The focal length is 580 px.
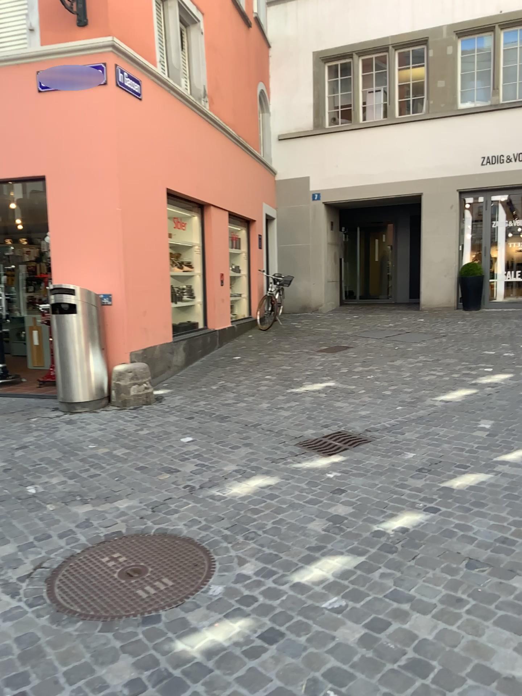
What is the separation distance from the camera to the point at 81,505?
11.3ft

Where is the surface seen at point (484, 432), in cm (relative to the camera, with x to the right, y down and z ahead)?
(166, 65, 434)

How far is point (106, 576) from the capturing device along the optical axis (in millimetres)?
2629

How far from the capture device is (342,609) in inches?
88.9

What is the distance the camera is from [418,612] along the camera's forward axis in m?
2.21

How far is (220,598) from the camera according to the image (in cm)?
240

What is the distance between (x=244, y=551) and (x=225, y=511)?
51cm

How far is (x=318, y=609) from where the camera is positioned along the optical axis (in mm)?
2271

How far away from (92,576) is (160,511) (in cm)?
72

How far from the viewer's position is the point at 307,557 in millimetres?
2678

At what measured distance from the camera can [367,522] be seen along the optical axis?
9.89ft

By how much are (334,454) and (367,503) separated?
35.2 inches

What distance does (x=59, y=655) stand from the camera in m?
2.10

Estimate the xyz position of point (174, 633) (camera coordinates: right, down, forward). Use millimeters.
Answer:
(-333, 1086, 2186)

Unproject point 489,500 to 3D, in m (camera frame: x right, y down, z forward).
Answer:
(1.26, 0.85, 3.20)
